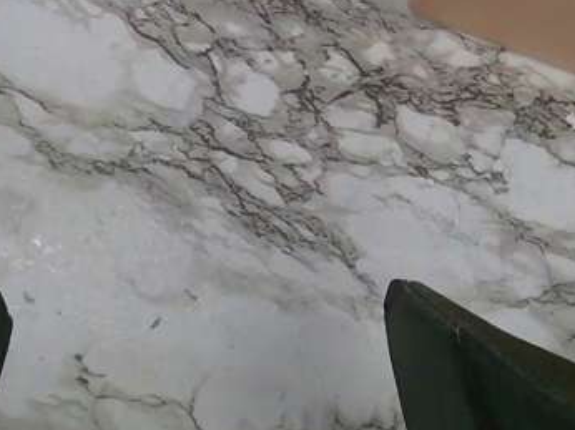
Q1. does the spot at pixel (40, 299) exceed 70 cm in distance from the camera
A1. no

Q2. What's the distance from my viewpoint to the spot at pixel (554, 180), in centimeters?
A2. It's 34.8 cm away.

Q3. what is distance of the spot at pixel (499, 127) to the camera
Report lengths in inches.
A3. Roughly 13.6 in.

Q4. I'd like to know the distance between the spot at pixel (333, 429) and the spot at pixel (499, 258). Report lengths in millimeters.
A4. About 118 mm, straight-line.

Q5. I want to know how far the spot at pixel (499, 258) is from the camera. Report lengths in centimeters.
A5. Looks like 33.2 cm.

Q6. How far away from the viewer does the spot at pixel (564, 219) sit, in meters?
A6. 0.346 m.

